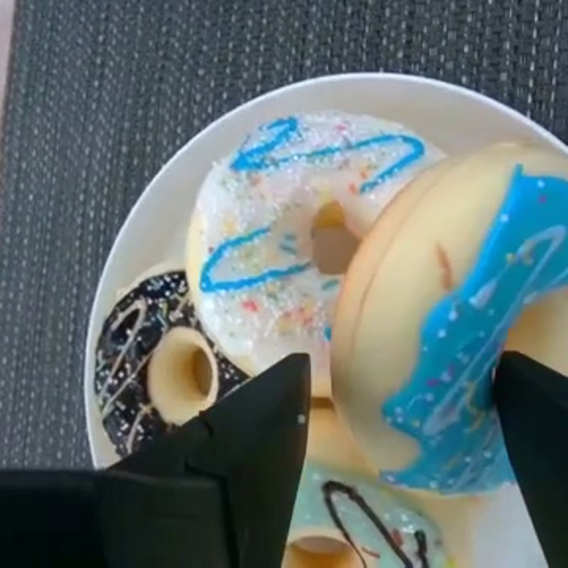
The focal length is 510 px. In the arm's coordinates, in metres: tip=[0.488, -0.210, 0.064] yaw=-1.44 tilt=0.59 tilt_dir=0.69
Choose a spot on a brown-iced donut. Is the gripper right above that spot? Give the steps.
Brown-iced donut: pixel (164, 373)
Going straight down, the gripper lands at: (407, 379)
Offset right in the image ≈ -0.085 m
Offset up in the image ≈ 0.000 m
Image right, in the arm's axes = (cos(yaw), sin(yaw)) = (cos(-1.44), sin(-1.44)) = (0.130, -0.991)
Image up, in the arm's axes = (-sin(yaw), cos(yaw)) = (0.991, 0.130)
Move = offset right * image right + offset up * image up = -0.085 * (0.130, -0.991) + 0.000 * (0.991, 0.130) = (-0.011, 0.084) m
Goal = tip + move = (0.488, -0.210) + (-0.011, 0.084) = (0.477, -0.126) m
Length of the move = sqrt((-0.011)^2 + 0.084^2) = 0.085 m
Lined up (within 0.02 m)? 0.085 >= 0.02, so no
